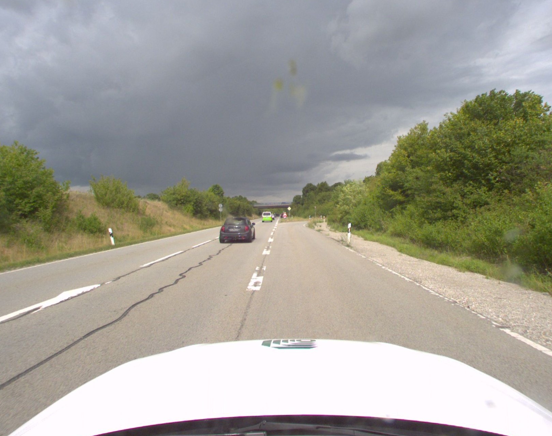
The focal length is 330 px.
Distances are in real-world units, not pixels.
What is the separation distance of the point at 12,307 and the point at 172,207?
145 feet

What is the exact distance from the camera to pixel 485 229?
33.5 feet

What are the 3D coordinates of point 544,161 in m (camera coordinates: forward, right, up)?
(11.20, 9.32, 1.92)

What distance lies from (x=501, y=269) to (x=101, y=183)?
31.6 m

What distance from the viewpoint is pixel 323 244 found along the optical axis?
15.4 meters

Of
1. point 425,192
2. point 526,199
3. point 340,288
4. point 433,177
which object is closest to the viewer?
point 340,288

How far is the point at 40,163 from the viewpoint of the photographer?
21.0 m

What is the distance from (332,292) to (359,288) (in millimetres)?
667

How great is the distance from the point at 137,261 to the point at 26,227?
11.1 m

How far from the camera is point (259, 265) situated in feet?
31.3

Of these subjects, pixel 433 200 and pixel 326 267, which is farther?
pixel 433 200

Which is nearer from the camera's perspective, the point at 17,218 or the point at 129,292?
the point at 129,292

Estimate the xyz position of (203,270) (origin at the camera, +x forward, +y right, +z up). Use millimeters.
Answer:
(9089, -1961, -1397)

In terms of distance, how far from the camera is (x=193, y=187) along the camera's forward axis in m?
53.4

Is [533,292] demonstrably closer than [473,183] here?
Yes

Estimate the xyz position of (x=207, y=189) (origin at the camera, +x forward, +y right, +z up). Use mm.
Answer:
(77250, -15942, 6441)

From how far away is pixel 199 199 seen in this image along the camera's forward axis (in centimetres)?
5362

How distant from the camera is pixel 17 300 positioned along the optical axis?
636 cm

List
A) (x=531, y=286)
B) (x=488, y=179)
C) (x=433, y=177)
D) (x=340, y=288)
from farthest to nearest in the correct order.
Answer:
(x=433, y=177) > (x=488, y=179) > (x=531, y=286) > (x=340, y=288)

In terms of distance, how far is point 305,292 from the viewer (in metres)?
6.12

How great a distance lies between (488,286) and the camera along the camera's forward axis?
7122mm

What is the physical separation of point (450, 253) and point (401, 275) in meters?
5.39

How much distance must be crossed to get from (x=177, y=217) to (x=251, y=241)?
1071 inches
